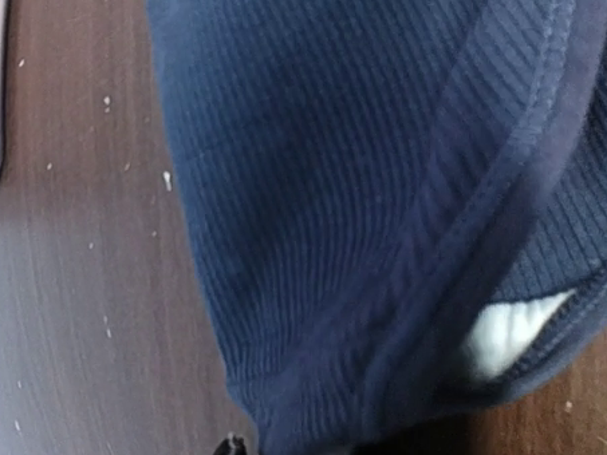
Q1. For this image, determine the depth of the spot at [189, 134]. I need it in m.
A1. 0.097 m

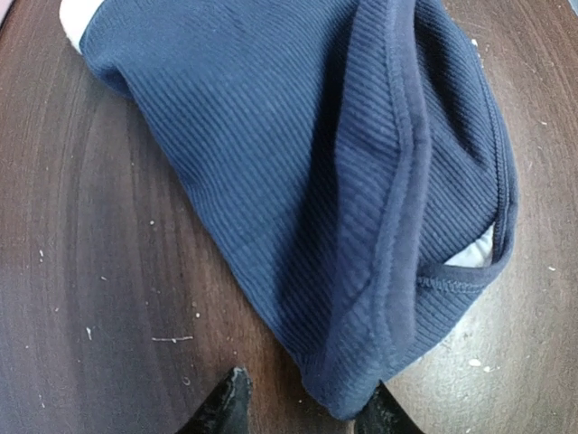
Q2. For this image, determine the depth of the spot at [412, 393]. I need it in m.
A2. 0.097 m

